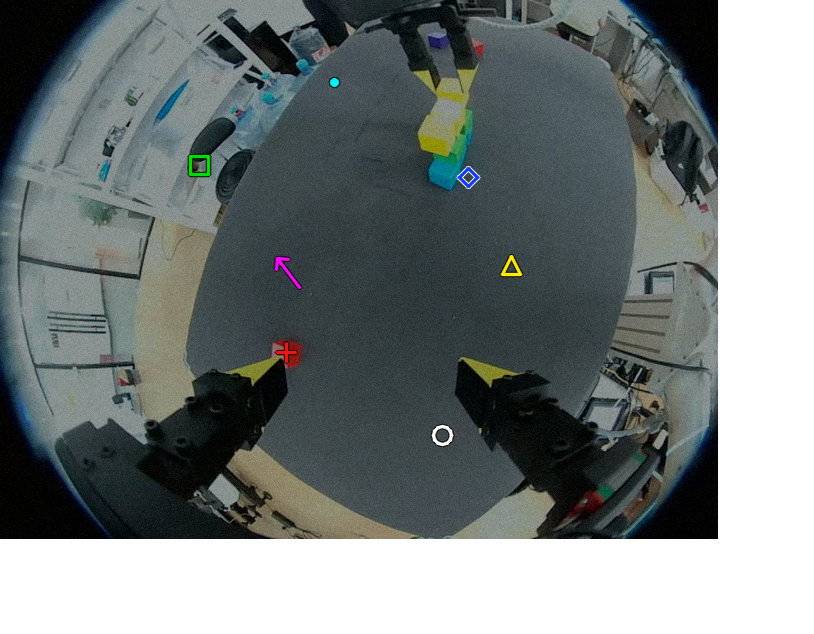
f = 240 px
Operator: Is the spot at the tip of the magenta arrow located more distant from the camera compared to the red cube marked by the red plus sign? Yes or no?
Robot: Yes.
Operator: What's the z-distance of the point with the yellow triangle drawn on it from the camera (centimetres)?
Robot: 24.2 cm.
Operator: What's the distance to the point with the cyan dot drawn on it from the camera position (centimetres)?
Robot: 35.8 cm.
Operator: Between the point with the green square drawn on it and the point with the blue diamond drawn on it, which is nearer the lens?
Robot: The point with the blue diamond drawn on it.
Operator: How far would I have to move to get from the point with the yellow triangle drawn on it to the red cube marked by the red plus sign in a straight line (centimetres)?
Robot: 30.1 cm.
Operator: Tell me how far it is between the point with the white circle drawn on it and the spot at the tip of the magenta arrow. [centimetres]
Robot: 34.2 cm.
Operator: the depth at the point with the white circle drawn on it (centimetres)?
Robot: 24.2 cm.
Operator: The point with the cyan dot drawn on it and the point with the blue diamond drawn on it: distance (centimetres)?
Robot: 34.3 cm.
